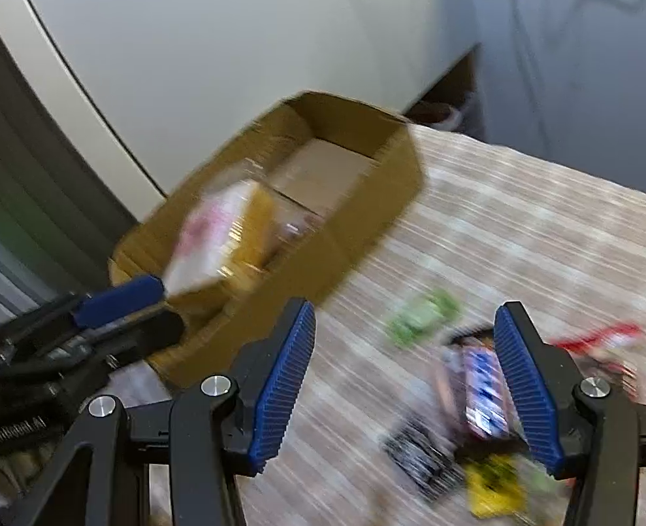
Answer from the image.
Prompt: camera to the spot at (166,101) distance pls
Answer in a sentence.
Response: The distance from the camera to the spot at (166,101) is 37.9 cm.

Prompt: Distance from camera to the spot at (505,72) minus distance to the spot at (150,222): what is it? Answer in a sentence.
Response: How much farther the spot at (505,72) is than the spot at (150,222) from the camera: 31.6 cm.

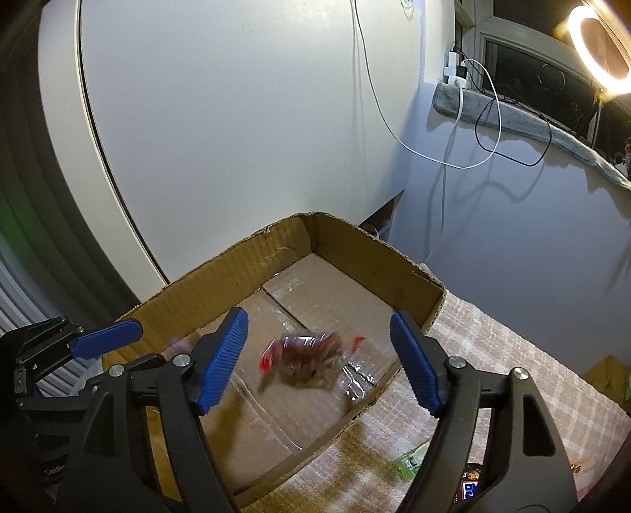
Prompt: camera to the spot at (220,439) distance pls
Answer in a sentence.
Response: The distance from the camera to the spot at (220,439) is 13.9 cm.

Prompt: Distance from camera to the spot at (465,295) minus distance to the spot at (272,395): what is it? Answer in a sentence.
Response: How much farther the spot at (465,295) is than the spot at (272,395) from the camera: 50.6 cm.

